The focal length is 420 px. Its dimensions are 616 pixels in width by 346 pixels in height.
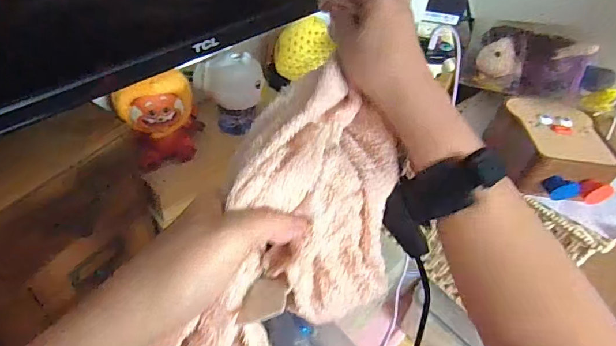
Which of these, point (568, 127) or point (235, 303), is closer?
point (235, 303)

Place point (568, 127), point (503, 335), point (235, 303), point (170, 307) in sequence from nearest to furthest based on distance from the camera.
point (170, 307) → point (235, 303) → point (503, 335) → point (568, 127)

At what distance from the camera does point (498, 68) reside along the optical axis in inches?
20.89

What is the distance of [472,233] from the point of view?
29.7cm

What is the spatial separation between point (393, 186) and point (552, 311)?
0.123 metres

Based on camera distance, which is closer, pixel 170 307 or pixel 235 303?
pixel 170 307

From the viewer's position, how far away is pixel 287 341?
0.533 metres

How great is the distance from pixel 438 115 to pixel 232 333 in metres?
0.199

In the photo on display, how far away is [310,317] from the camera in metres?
0.273

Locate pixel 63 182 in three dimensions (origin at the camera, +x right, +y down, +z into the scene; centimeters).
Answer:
(-18.9, 0.7, 31.4)

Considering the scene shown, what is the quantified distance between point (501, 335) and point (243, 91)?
311mm

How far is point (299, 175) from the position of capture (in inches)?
9.75

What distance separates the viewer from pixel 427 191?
1.018 feet

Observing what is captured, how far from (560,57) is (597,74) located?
0.040 metres

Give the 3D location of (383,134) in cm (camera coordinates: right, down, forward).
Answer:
(5.8, -3.1, 33.7)

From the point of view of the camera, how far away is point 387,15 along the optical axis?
32.9 cm

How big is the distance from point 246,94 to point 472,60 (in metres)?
0.305

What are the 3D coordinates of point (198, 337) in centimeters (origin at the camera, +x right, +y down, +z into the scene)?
(-6.2, 9.3, 23.6)

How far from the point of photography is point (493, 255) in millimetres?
289

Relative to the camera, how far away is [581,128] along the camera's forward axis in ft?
1.611

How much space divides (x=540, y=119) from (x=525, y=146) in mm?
54

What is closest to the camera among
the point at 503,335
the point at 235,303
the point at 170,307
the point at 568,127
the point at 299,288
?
the point at 170,307

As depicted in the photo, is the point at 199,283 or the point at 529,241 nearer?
the point at 199,283
